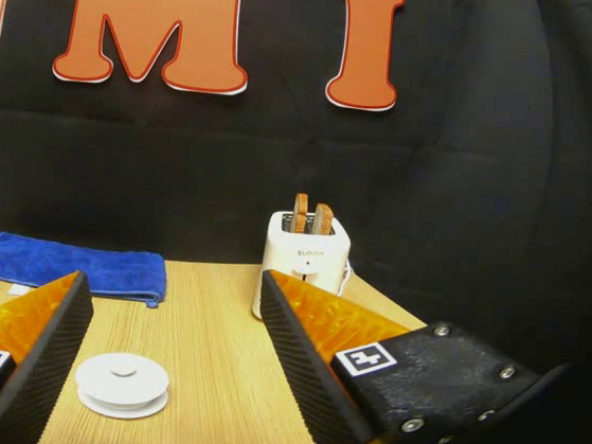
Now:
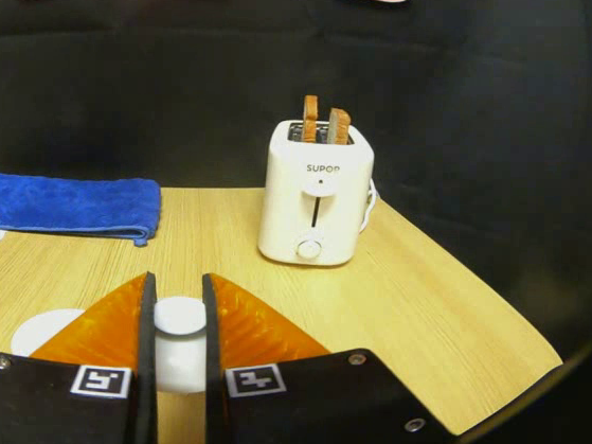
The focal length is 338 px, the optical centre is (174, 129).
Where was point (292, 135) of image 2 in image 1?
[285, 226]
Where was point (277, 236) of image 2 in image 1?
hidden
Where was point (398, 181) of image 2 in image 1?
[371, 259]
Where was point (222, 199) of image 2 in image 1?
[219, 272]
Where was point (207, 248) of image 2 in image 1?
[209, 311]
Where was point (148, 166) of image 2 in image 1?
[154, 240]
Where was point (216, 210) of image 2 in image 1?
[214, 281]
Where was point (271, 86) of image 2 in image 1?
[268, 182]
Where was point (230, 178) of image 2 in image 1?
[227, 255]
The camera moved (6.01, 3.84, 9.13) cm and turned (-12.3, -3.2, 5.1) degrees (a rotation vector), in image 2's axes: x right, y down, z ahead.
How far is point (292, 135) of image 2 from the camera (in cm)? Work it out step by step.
Same point in image 1: (285, 226)
Lens distortion: too large to triangulate
Depth ≈ 44.8 cm
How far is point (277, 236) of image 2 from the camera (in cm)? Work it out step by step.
Same point in image 1: hidden, so can't triangulate
Depth ≈ 35.6 cm
